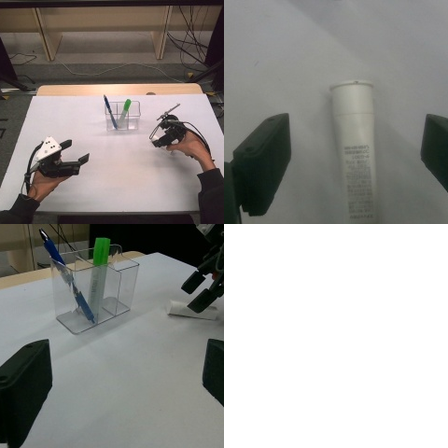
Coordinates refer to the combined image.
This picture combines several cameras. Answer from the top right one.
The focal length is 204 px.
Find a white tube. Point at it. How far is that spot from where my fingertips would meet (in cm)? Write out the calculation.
Where the fingertips would meet: at (353, 124), depth ≈ 11.2 cm
White tube: at (355, 149), depth ≈ 10.9 cm
Forward = object depth − fingertip depth = 10.9 − 11.2 = -0.3 cm
Right of the fingertips ≈ 0.1 cm
Down from the fingertips ≈ 1.4 cm
Distance = √(forward² + right² + down²) = √((-0.3)² + 0.1² + 1.4²) = 1.4 cm
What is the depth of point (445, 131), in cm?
8.1
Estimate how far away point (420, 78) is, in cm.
13.8
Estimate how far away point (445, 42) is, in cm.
14.2
